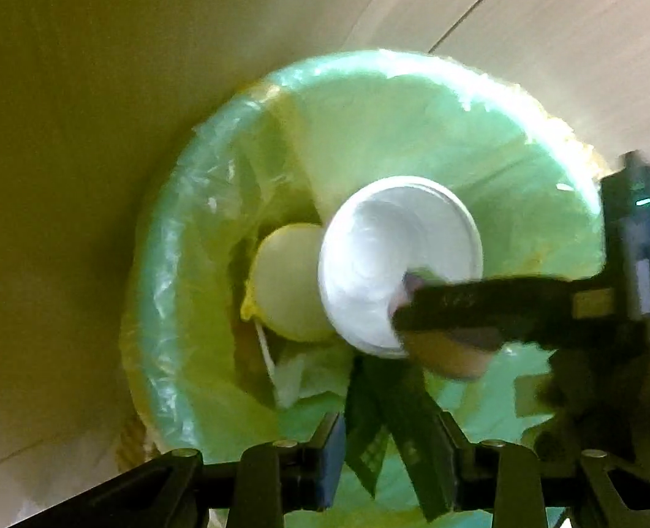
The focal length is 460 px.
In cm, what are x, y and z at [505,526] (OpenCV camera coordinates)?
(2.8, 4.2, 6.0)

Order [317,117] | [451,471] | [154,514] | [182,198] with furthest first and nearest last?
[317,117], [182,198], [451,471], [154,514]

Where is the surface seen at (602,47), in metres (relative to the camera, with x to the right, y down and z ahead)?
(0.167, -0.144, 0.225)

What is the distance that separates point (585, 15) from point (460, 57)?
0.107m

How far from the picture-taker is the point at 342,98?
262mm

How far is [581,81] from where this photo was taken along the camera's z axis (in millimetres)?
256

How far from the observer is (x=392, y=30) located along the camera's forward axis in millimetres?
312

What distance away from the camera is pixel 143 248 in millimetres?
219

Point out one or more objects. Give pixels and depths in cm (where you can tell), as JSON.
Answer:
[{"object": "white cup", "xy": [385, 252]}, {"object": "trash bin", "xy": [165, 301]}, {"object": "green plastic bag", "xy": [508, 154], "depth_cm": 30.1}]

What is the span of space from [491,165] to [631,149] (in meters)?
0.108

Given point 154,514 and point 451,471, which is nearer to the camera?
point 154,514

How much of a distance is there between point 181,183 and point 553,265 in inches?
10.38

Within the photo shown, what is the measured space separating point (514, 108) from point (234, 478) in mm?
285

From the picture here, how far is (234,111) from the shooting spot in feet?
0.746

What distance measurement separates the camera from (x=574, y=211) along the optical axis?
29.3 centimetres

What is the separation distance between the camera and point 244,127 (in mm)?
234

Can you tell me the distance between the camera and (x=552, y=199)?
0.990ft

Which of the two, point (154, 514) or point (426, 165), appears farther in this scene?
point (426, 165)
